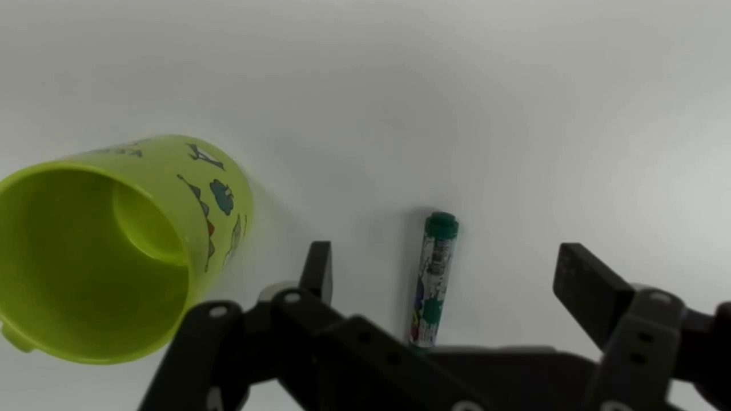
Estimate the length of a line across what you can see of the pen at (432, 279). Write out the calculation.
Actual size ≈ 1.9 cm
Endpoints: (417, 277), (448, 282)
Size in pixels = √((448 - 417)² + (282 - 277)²) = 31 px
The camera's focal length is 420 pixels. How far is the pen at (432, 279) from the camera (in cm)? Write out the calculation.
Distance from the camera = focal length · actual size / size in pixels = 420 · 1.9 / 31 = 25.7 cm
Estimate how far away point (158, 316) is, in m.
0.20
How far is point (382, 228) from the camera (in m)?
0.26
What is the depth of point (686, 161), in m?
0.26
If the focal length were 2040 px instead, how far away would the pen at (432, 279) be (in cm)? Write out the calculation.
Distance from the camera = focal length · actual size / size in pixels = 2040 · 1.9 / 31 = 125.0 cm
